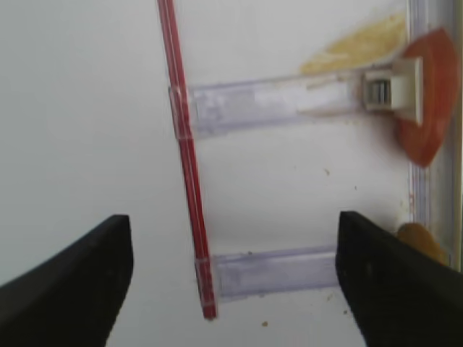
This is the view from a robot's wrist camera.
Question: What lateral correction lines the TCP up with the tomato slice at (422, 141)? Report lengths in mm.
Answer: Right by 111 mm

Question: what is distance of the tomato slice to the camera
Report lengths in mm.
Answer: Approx. 209 mm

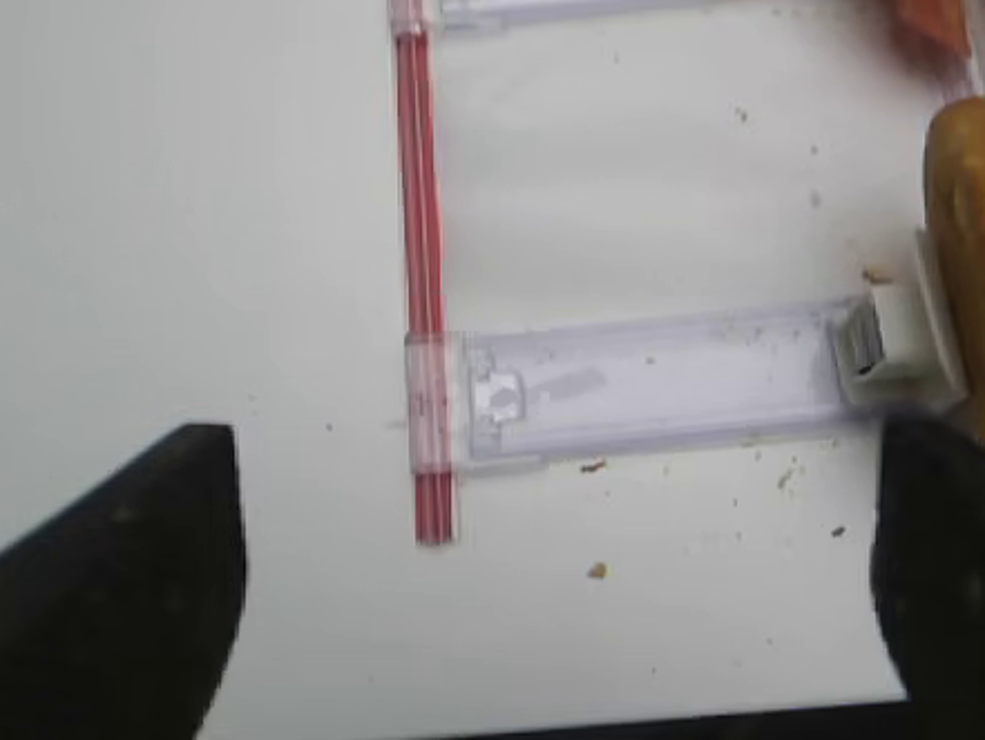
Question: What lateral correction lines the TCP up with the pale round bun? Report lengths in mm.
Answer: Right by 91 mm

Question: what is distance of the pale round bun to the camera
Report lengths in mm.
Answer: Approx. 231 mm

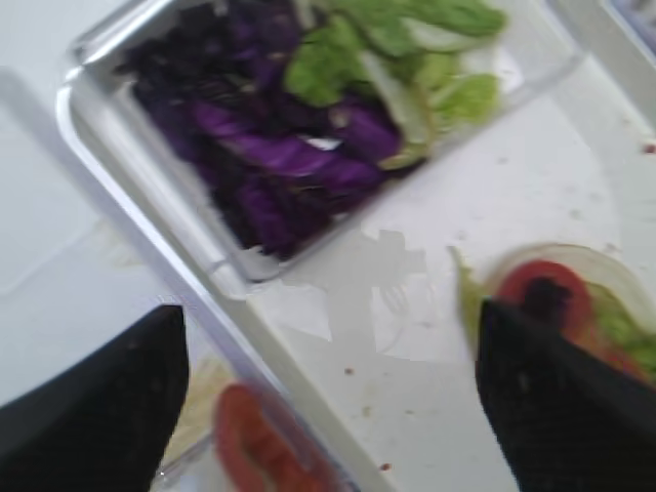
Question: What lateral correction lines the TCP up with the tomato slice at (244, 435)? Report lengths in mm.
Answer: Left by 41 mm

Question: what is distance of the tomato slice at (244, 435) to the camera
Report lengths in mm.
Answer: Approx. 244 mm

